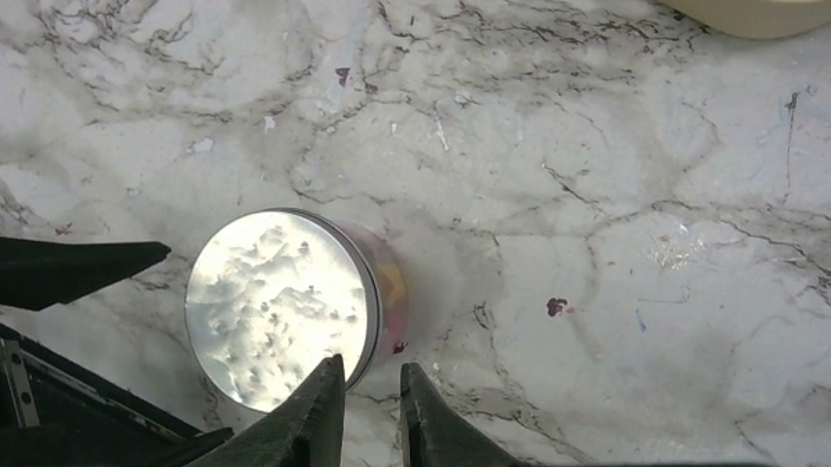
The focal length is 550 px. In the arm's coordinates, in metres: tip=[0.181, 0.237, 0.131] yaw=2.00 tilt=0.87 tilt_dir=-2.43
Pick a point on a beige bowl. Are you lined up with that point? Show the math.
Beige bowl: pixel (722, 3)
Spot straight below the gripper: (458, 336)
Error right in the picture: about 0.104 m
Error up in the picture: about 0.124 m
Picture right, in the arm's axes = (cos(yaw), sin(yaw)) = (cos(2.00), sin(2.00)) = (-0.416, 0.909)
Picture up, in the arm's axes = (-sin(yaw), cos(yaw)) = (-0.909, -0.416)
Move = error right * picture right + error up * picture up = 0.104 * (-0.416, 0.909) + 0.124 * (-0.909, -0.416) = (-0.156, 0.043) m
New position = tip + move = (0.181, 0.237) + (-0.156, 0.043) = (0.025, 0.280) m
Distance to move = sqrt((-0.156)^2 + 0.043^2) = 0.162 m
Lined up (within 0.02 m)? 0.162 >= 0.02, so no
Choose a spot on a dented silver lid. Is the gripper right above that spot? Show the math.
Dented silver lid: pixel (281, 288)
Spot straight below the gripper: (458, 336)
Error right in the picture: about -0.056 m
Error up in the picture: about 0.024 m
Picture right, in the arm's axes = (cos(yaw), sin(yaw)) = (cos(2.00), sin(2.00)) = (-0.416, 0.909)
Picture up, in the arm's axes = (-sin(yaw), cos(yaw)) = (-0.909, -0.416)
Move = error right * picture right + error up * picture up = -0.056 * (-0.416, 0.909) + 0.024 * (-0.909, -0.416) = (0.001, -0.061) m
New position = tip + move = (0.181, 0.237) + (0.001, -0.061) = (0.182, 0.176) m
Distance to move = sqrt(0.001^2 + (-0.061)^2) = 0.061 m
Lined up (within 0.02 m)? 0.061 >= 0.02, so no
